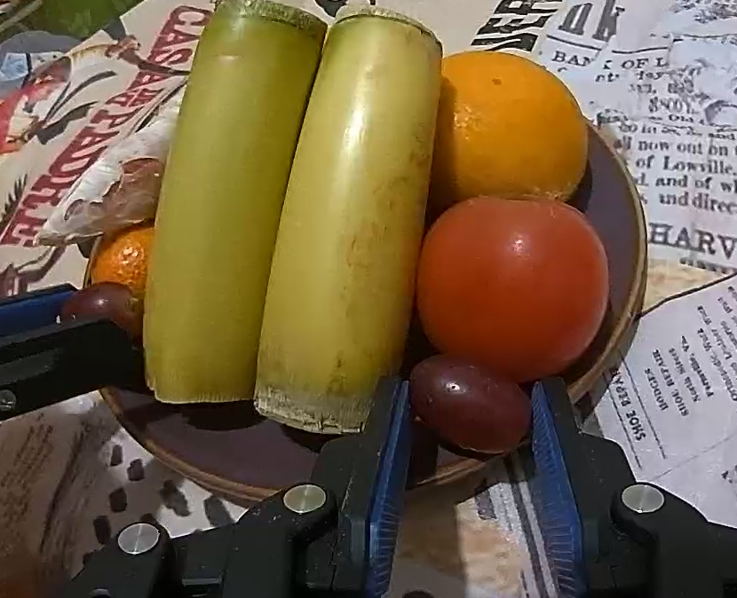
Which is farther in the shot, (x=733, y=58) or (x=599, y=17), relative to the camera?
(x=599, y=17)

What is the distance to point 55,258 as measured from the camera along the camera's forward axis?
230 millimetres

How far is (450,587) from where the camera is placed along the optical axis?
0.390ft

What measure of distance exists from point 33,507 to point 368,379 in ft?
0.45

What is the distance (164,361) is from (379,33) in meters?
0.10

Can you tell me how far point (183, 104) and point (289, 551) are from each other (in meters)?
0.12

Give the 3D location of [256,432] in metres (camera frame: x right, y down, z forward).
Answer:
(-0.031, 0.036, 0.144)

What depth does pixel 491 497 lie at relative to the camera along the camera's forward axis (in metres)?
0.13

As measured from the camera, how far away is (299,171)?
13.4 cm

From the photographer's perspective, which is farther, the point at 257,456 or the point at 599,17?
the point at 599,17

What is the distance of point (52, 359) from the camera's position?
11.4 cm

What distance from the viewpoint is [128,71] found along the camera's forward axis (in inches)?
13.86

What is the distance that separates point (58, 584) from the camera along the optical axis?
0.449 ft

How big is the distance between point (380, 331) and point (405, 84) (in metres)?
0.06

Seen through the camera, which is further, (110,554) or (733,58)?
(733,58)

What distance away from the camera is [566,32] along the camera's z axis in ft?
0.86

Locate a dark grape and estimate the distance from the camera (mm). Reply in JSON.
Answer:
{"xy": [468, 402], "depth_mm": 115}

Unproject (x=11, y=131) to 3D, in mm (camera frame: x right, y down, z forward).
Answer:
(-261, -111, 320)
